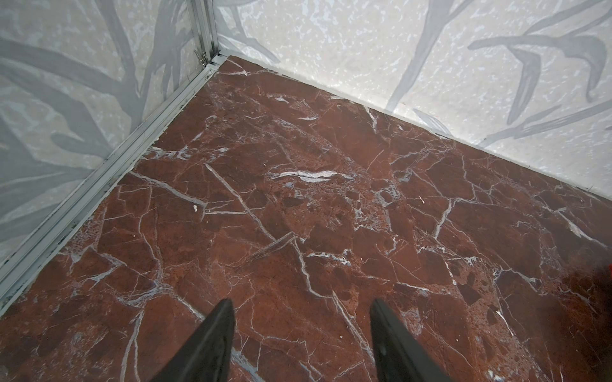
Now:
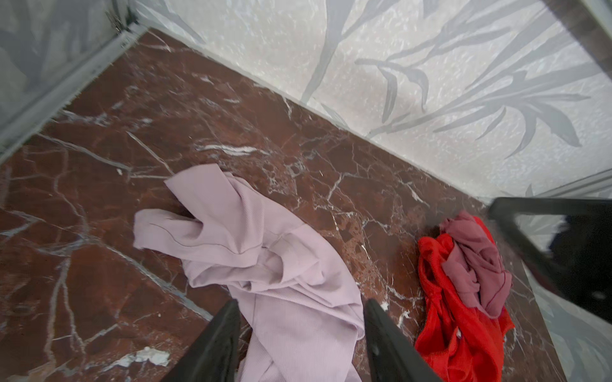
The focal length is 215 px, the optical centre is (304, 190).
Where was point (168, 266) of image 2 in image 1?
[238, 327]
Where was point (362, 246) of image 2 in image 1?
[499, 313]
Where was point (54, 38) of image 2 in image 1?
[152, 81]
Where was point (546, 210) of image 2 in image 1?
moved
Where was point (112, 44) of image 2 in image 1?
[197, 78]
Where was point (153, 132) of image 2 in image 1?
[229, 162]
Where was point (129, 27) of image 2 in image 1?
[213, 60]
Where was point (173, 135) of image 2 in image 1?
[248, 164]
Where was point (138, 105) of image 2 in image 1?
[216, 135]
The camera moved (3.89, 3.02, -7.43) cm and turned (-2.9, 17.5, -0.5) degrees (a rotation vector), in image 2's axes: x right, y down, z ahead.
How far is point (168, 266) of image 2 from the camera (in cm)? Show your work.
In image 1: (238, 327)
Lens distortion: small, but non-square pixels can throw off triangulation
Estimated depth ≈ 27.0 cm
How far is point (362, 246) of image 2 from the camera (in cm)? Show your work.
In image 1: (499, 313)
Lens distortion: small, but non-square pixels can throw off triangulation
Estimated depth ≈ 41.4 cm
